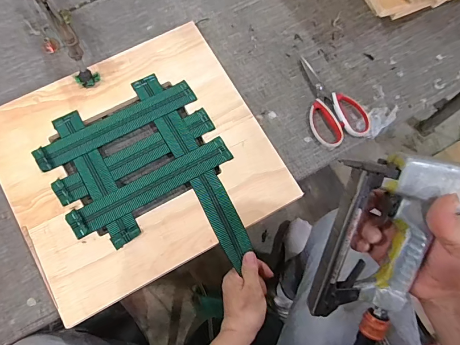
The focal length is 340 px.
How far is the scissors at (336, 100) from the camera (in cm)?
61.6
